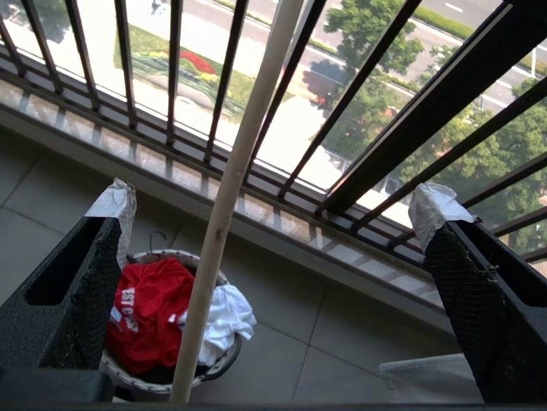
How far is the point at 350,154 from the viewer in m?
0.96

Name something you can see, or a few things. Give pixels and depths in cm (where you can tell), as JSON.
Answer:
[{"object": "hanger", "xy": [232, 189]}, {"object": "round laundry basket", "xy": [163, 382]}, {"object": "white garment", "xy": [225, 319], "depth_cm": 92.4}, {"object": "red T-shirt", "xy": [144, 313], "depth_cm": 82.8}]

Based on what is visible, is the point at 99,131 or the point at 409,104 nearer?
the point at 409,104

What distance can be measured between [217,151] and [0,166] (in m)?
0.82

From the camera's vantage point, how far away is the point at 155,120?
1104mm

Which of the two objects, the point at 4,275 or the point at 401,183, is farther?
the point at 4,275

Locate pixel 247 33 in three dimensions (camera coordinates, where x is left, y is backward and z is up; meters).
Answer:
(0.050, -0.709, 0.328)

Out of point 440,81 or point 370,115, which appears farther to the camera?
point 370,115

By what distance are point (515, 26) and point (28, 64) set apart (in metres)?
1.21

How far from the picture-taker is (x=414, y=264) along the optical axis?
1151 millimetres

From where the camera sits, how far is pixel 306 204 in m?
1.13

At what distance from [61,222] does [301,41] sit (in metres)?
1.03

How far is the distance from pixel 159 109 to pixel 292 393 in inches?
39.57

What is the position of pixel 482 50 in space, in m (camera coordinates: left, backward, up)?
(-0.307, -0.572, 0.229)

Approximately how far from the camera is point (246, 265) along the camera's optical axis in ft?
4.37

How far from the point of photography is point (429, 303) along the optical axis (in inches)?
45.80

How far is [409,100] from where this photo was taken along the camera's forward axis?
736 mm

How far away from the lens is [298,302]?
4.382 ft
